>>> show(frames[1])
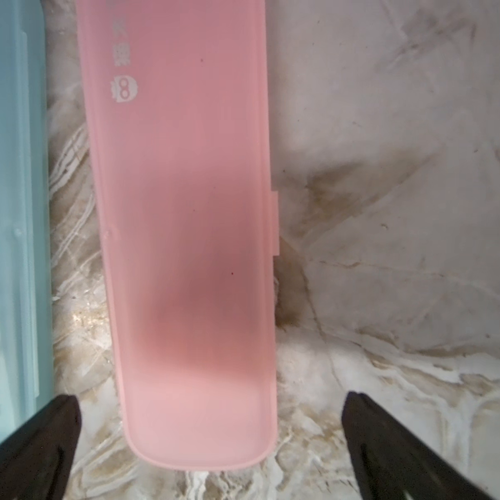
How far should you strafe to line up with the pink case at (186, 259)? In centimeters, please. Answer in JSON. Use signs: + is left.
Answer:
{"left_cm": 1.2}
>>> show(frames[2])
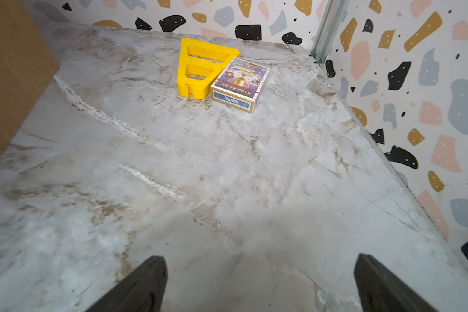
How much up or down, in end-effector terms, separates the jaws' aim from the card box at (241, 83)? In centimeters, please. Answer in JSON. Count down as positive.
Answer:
{"down_cm": -4.2}
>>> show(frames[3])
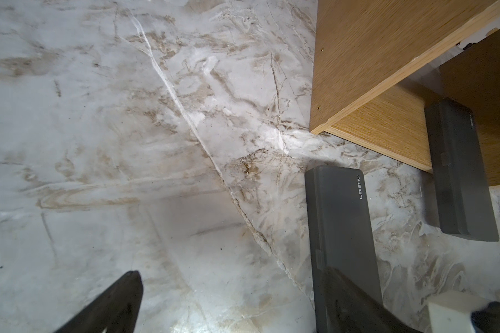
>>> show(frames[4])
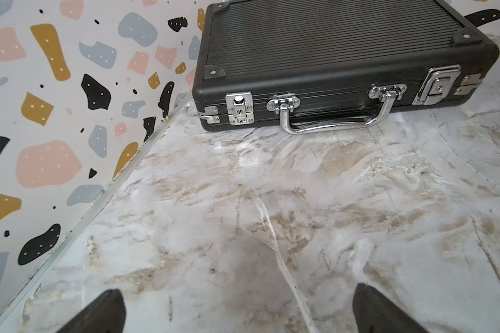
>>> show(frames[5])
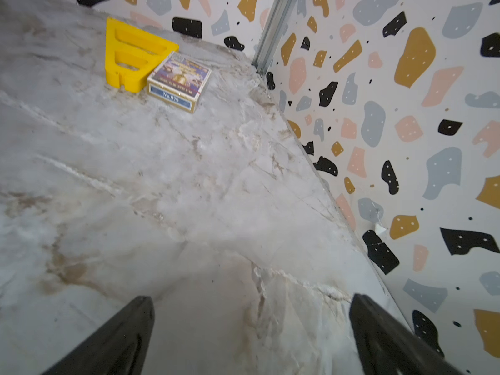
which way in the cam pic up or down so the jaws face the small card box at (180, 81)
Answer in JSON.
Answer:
{"value": "up"}
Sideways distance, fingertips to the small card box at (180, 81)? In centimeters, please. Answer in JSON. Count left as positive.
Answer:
{"left_cm": 9.6}
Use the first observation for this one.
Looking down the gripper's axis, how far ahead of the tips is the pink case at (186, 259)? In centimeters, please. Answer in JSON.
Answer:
{"value_cm": 4.1}
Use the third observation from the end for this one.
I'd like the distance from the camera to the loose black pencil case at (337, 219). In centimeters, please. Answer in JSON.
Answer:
{"value_cm": 20.6}
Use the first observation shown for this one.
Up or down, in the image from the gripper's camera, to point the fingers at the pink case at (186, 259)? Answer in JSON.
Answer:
{"value": "up"}
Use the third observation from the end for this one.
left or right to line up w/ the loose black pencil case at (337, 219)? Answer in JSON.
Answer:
{"value": "right"}
